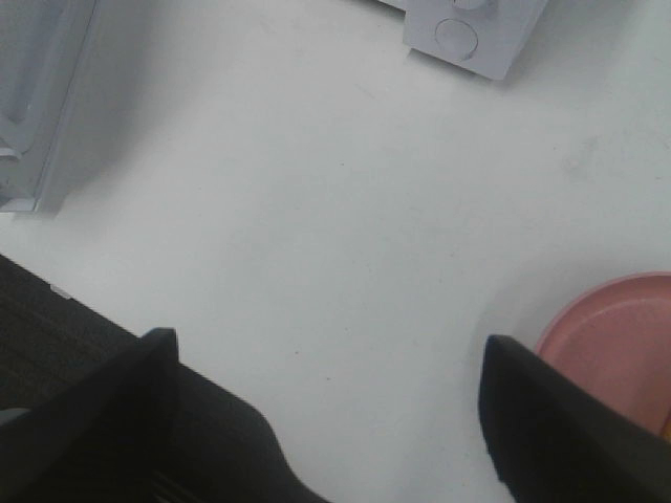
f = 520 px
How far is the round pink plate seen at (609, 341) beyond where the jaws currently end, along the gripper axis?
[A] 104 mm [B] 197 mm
B

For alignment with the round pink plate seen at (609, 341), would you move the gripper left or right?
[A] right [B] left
A

